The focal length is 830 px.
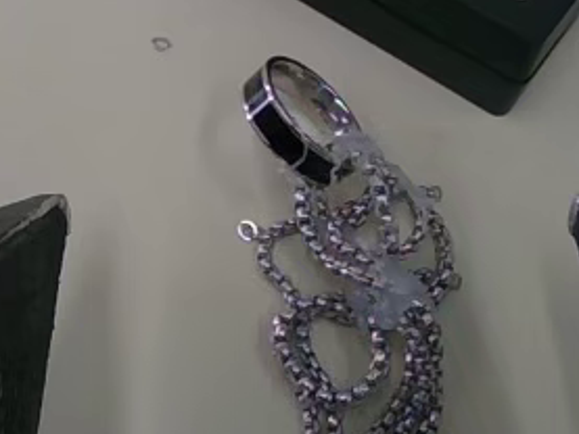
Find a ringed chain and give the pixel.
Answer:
(343,270)

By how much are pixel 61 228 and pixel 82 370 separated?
26 millimetres

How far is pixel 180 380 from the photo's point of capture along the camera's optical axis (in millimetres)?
118

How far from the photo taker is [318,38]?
0.152 metres

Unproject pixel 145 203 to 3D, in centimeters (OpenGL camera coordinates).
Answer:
(-2.3, 0.2, -13.2)

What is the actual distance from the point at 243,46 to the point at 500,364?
0.231ft

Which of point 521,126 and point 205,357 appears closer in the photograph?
point 205,357

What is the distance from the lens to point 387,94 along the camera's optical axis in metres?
0.147

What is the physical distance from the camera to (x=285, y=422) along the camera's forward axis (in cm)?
11.7

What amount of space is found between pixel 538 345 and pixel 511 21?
51 mm

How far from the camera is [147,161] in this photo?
0.446 ft

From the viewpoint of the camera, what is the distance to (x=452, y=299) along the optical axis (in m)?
0.129

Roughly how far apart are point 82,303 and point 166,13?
0.195 ft

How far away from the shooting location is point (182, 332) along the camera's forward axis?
12.2cm

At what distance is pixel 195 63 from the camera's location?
0.481 feet

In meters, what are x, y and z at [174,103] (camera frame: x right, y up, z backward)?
(-0.020, 0.020, -0.142)
